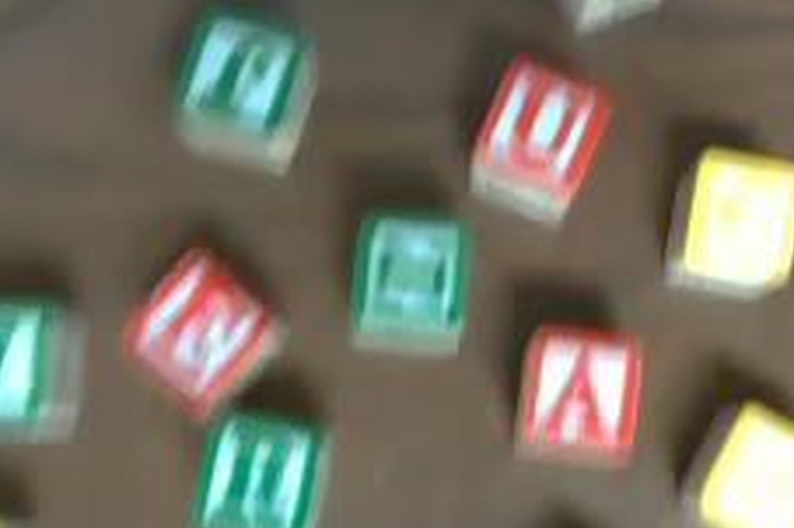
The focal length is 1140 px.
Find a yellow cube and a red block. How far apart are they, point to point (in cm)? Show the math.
Yellow cube: pixel (760, 480), depth ≈ 30.5 cm
Red block: pixel (582, 365), depth ≈ 30.5 cm
Gap across the image ≈ 5.7 cm
Depth gap = 30.5 − 30.5 = 0.0 cm
Straight-line distance = √(gap across the image² + depth gap²) = √(5.7² + 0.0²) = 5.7 cm
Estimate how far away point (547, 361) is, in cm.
30.5
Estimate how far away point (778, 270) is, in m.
0.31
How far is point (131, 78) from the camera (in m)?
0.34
